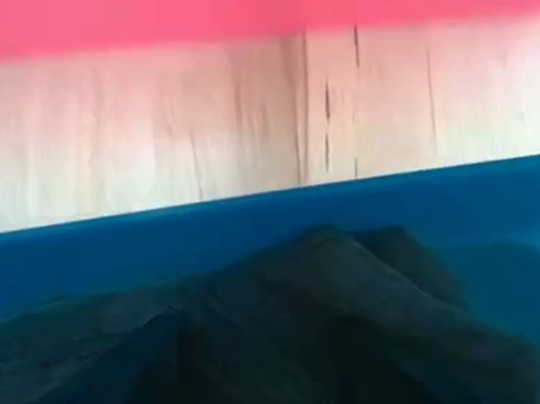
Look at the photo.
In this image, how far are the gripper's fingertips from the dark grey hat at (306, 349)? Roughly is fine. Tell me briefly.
Straight-line range from the fingertips to the dark grey hat at (306, 349): 3 cm.
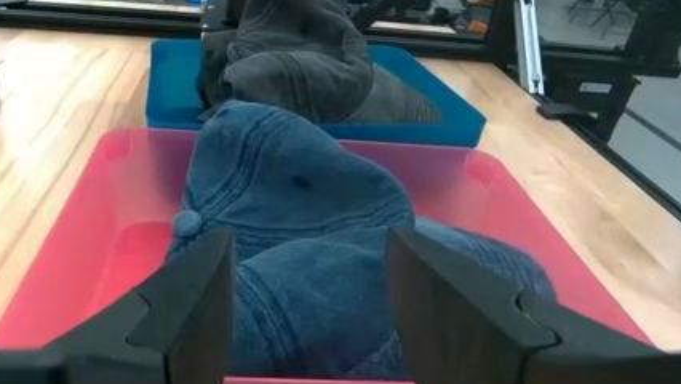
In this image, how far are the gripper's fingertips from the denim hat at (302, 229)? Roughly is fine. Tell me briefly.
Straight-line range from the fingertips to the denim hat at (302, 229): 14 cm.
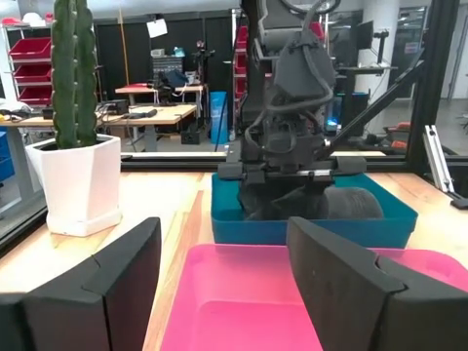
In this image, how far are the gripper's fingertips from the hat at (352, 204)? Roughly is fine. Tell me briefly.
Straight-line range from the fingertips to the hat at (352, 204): 37 cm.
